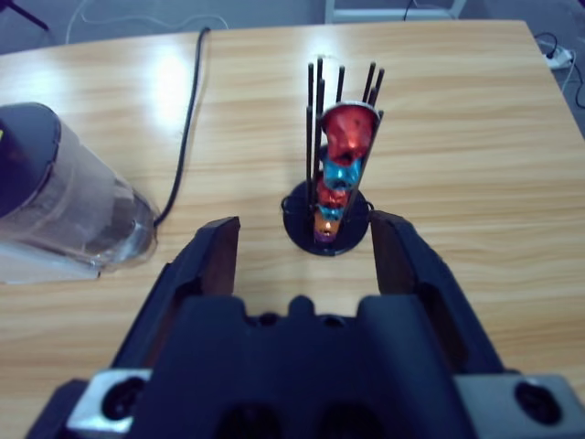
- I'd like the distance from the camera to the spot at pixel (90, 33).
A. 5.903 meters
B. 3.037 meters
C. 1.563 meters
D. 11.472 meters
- C
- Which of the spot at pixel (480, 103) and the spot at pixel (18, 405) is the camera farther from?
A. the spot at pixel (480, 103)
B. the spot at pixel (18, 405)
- A
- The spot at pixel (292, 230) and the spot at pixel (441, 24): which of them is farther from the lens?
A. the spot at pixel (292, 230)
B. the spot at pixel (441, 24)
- B
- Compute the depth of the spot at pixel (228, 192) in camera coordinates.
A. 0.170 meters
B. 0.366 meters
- B
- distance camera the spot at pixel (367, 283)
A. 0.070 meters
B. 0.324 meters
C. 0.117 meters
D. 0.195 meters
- B
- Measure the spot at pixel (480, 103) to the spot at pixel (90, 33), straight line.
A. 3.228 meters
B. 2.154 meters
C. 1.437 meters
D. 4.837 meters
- B
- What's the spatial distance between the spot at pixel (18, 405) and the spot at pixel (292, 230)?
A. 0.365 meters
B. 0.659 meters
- A
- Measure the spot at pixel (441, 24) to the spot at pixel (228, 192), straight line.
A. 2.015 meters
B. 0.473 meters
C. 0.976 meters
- B
